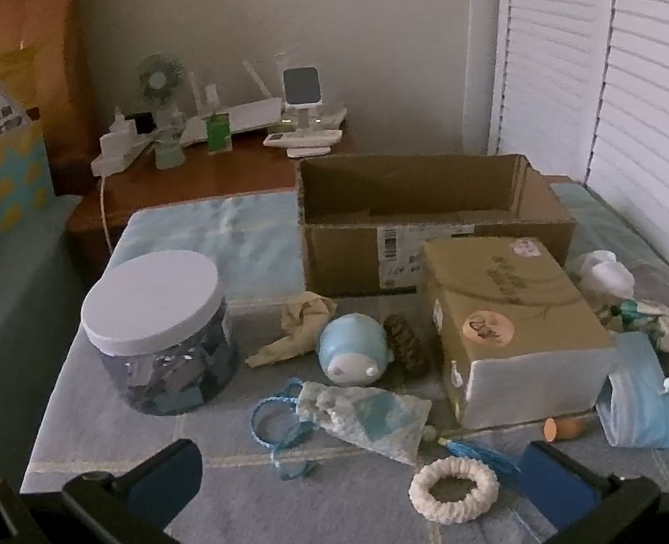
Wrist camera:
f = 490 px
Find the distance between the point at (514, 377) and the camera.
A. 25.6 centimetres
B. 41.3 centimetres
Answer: A
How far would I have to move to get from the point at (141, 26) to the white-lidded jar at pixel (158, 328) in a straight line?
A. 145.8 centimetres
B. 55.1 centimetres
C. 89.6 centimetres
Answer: C
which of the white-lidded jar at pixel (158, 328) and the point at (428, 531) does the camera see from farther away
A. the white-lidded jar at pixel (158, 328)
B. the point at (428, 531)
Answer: A
